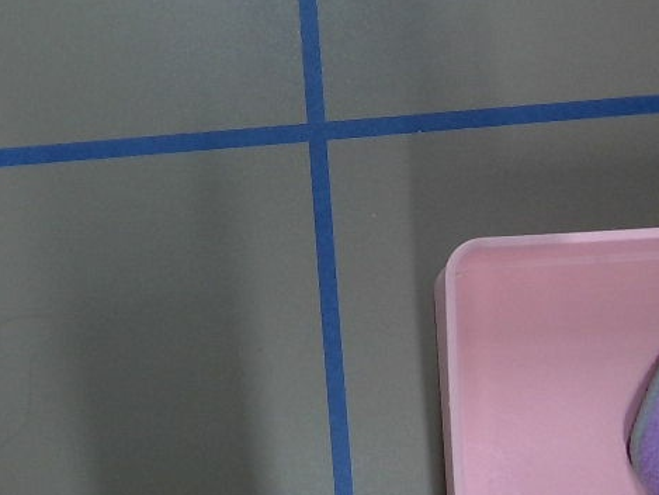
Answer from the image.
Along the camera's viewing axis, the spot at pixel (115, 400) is 0.357 meters out.
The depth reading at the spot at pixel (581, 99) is 0.359 meters.
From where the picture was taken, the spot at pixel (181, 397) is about 0.356 meters away.
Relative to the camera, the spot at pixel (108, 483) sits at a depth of 0.355 meters.
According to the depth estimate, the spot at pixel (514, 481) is 0.346 meters from the camera.
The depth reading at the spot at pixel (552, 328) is 0.349 meters.
